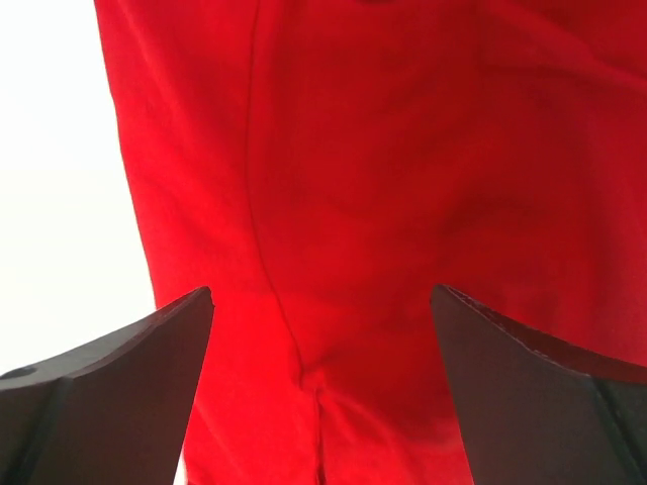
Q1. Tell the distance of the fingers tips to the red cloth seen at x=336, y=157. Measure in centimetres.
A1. About 5.8 cm.

